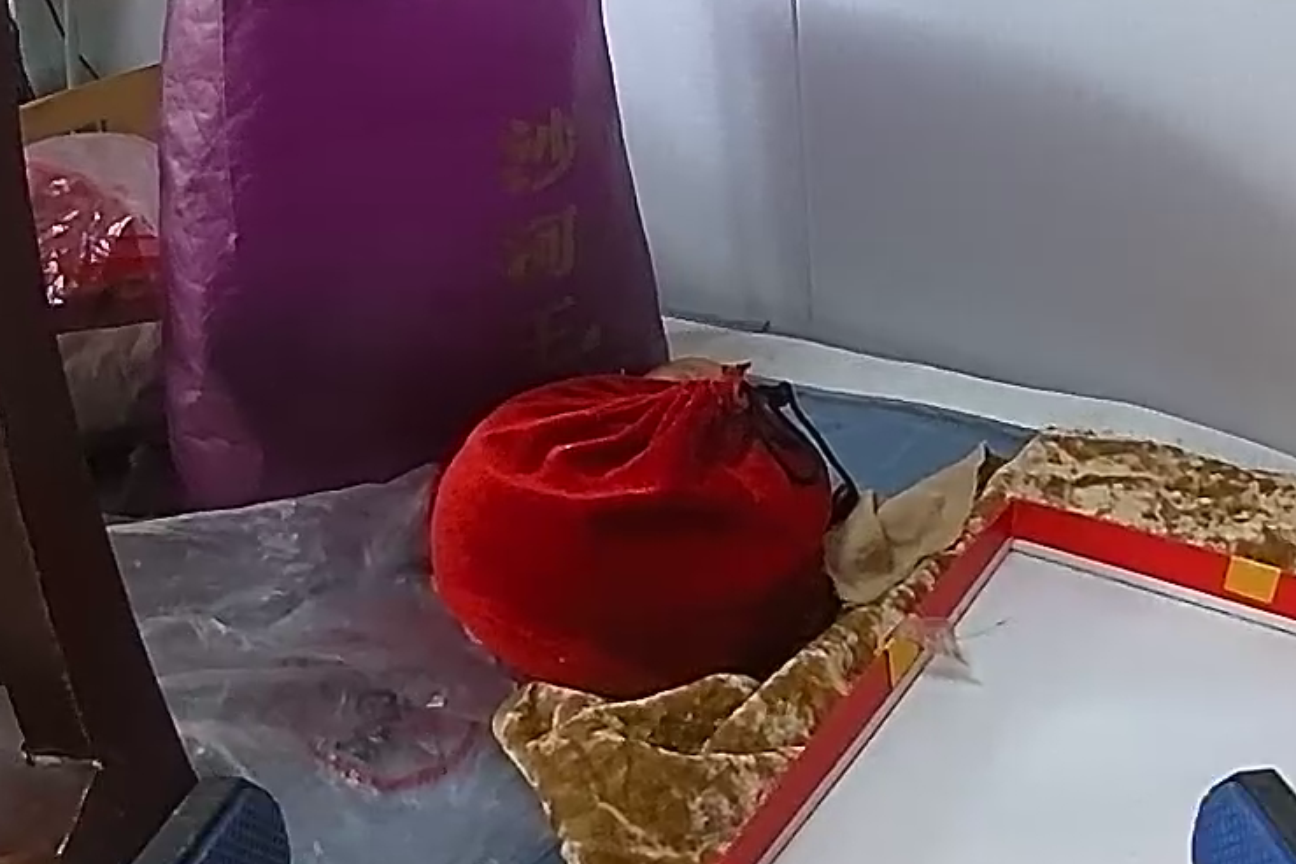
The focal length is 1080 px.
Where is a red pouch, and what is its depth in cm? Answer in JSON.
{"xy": [619, 530], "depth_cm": 41.1}
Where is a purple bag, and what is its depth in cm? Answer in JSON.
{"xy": [405, 230], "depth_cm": 45.4}
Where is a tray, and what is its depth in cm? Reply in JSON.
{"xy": [951, 815], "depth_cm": 37.1}
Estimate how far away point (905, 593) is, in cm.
46.0
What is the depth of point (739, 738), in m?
0.401
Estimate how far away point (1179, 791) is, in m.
0.372
